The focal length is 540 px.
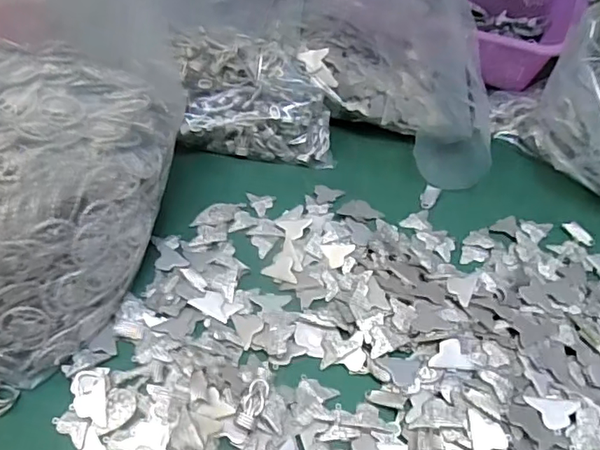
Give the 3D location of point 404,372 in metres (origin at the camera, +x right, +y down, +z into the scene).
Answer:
(0.079, 0.113, 0.417)

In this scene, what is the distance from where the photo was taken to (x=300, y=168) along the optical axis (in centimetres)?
58.2

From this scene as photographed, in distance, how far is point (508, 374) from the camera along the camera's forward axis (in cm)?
41.7

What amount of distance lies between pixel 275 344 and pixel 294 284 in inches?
2.70

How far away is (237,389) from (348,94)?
1.110ft

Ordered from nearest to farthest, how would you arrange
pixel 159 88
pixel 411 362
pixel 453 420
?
pixel 453 420 < pixel 411 362 < pixel 159 88

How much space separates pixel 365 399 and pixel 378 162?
0.28 meters

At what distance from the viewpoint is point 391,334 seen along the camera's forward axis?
17.00 inches

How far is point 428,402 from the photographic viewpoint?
40.5cm

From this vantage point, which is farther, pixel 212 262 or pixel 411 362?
pixel 212 262

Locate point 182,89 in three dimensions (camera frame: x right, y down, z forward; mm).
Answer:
(-127, -147, 571)

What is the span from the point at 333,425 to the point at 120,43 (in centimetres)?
45.2

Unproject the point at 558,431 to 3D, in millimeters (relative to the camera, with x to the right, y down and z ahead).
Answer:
(180, 145, 392)

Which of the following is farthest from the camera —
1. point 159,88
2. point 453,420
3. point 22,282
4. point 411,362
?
point 159,88

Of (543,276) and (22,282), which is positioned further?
(543,276)

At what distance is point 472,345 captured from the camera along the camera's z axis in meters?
0.44

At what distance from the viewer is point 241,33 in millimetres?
586

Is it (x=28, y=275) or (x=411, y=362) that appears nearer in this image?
(x=28, y=275)

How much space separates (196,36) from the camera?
58.2 centimetres

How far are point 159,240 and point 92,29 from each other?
10.14 inches

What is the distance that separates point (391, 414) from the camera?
0.40 metres

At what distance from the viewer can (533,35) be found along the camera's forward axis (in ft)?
2.51

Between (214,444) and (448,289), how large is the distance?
23.3 cm
